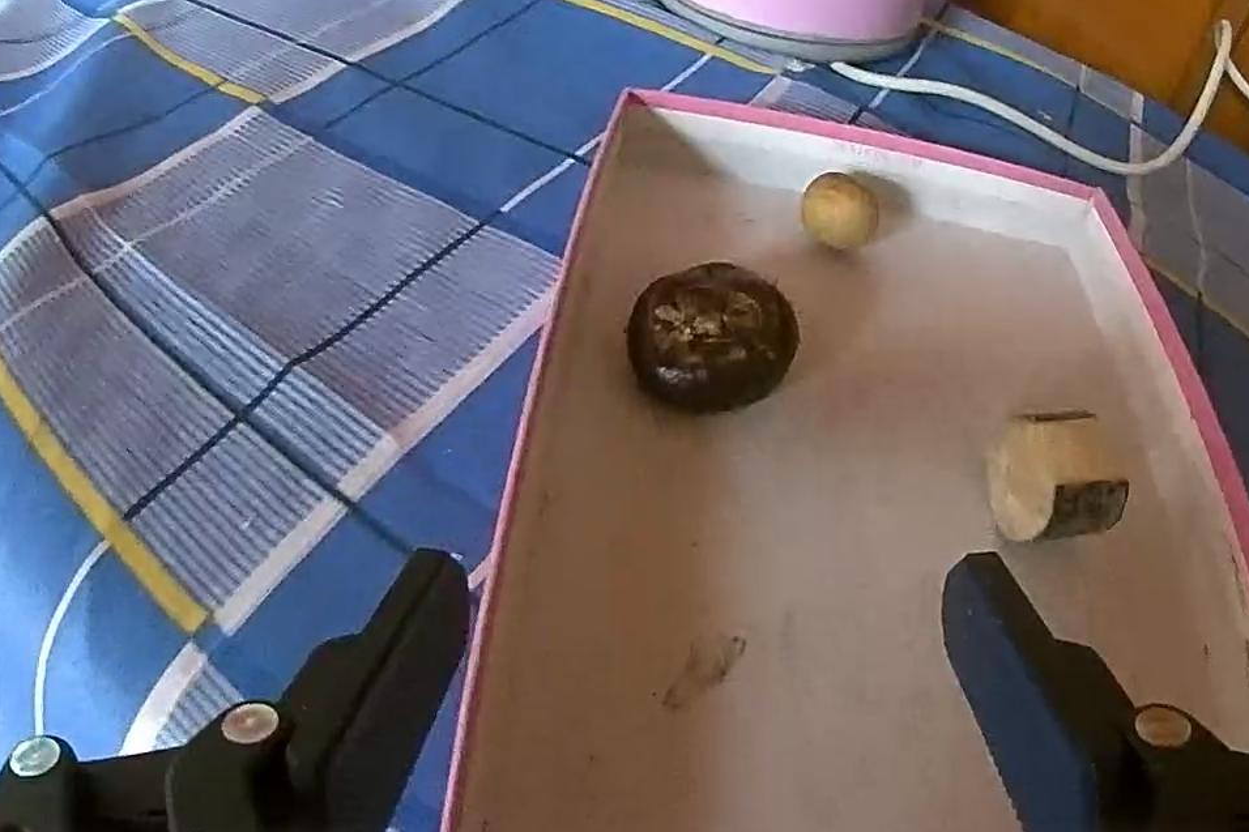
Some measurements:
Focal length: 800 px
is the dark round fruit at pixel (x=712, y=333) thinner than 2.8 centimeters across No
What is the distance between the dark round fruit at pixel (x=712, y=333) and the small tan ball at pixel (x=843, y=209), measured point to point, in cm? 8.1
